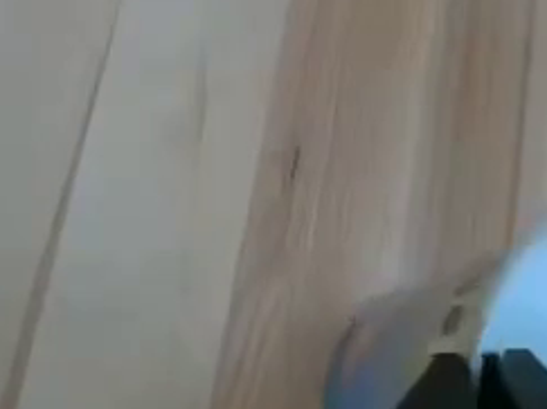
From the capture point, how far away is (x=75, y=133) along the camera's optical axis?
19.0cm

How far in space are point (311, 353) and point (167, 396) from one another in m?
0.036

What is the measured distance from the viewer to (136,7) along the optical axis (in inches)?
7.86

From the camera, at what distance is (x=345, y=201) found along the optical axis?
196mm

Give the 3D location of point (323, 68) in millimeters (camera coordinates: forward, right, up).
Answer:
(203, 14, 37)

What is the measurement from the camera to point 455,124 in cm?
20.5

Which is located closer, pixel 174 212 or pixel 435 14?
pixel 174 212

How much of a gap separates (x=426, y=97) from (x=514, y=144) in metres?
0.029

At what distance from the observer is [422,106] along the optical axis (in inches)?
8.07

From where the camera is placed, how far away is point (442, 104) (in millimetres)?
206

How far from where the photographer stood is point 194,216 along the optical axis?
189 millimetres

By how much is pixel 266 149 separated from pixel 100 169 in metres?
0.041

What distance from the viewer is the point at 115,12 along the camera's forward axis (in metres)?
0.199

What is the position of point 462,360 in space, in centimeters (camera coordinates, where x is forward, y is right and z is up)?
(9.6, 2.6, -2.1)

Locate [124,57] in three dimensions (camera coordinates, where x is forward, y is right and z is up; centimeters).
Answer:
(19.6, -3.6, 3.7)

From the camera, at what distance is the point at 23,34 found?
0.637 ft

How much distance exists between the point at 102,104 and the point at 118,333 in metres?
0.057

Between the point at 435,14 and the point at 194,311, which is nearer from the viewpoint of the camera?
the point at 194,311

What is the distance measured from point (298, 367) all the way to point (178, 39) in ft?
0.297

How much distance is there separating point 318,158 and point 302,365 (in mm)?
55
